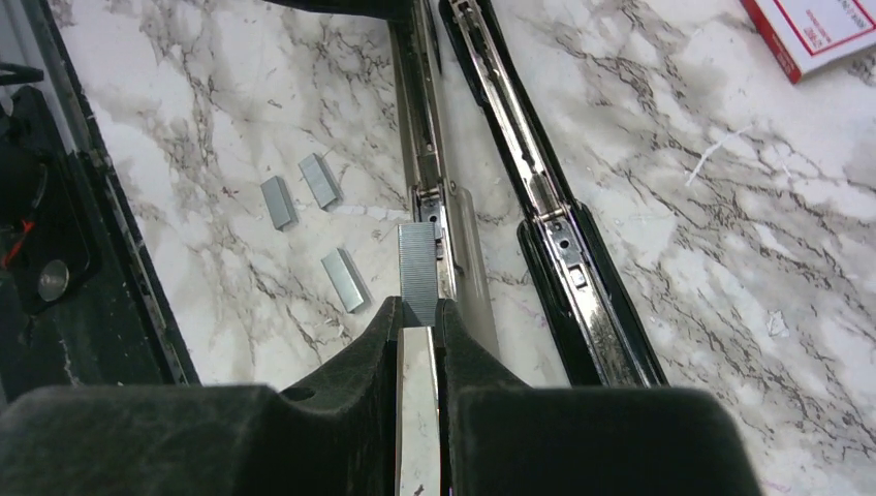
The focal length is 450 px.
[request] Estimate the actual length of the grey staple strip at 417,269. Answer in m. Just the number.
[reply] 0.037
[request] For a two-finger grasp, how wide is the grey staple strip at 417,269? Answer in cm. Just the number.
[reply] 1.2
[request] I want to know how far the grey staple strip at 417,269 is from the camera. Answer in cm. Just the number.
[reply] 15.2
